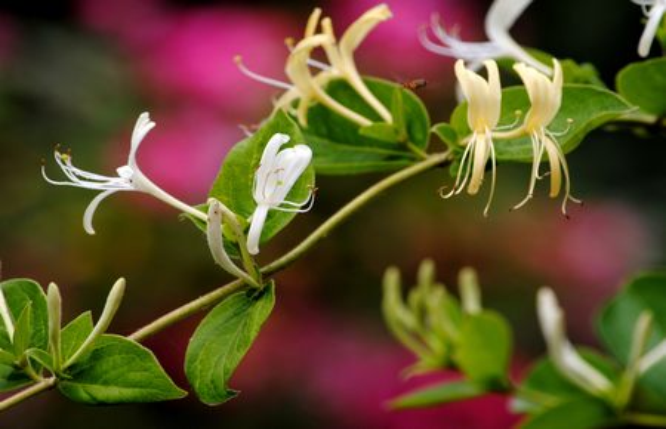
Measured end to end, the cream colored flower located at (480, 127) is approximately 1.4 inches.
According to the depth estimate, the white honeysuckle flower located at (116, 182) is 18.5 inches from the camera.
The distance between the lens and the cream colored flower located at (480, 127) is 17.8 inches.
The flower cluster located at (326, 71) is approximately 1.6 inches in width.
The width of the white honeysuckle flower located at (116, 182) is 1.3 inches.
